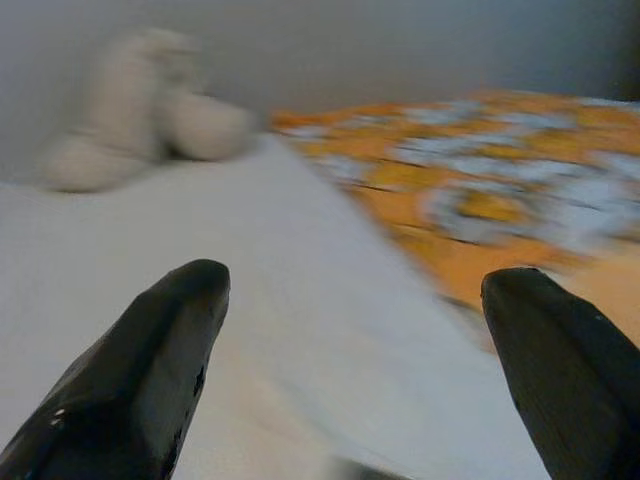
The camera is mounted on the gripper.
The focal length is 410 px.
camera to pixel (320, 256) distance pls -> about 21.2 inches
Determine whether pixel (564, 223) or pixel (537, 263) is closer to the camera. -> pixel (537, 263)
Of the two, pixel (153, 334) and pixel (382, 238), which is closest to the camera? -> pixel (153, 334)
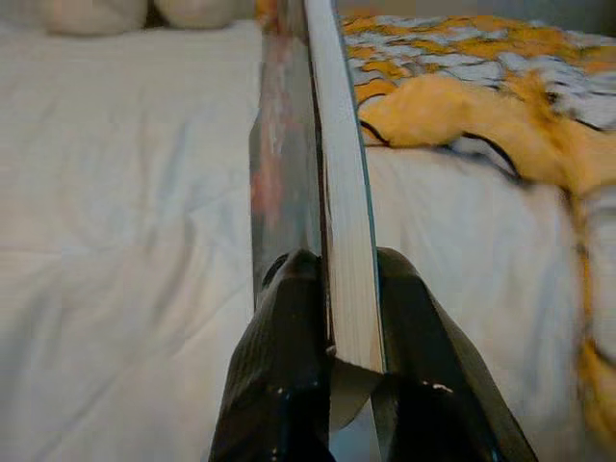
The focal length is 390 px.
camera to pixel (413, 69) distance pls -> about 26.4 inches
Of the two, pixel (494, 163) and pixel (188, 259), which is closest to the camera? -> pixel (188, 259)
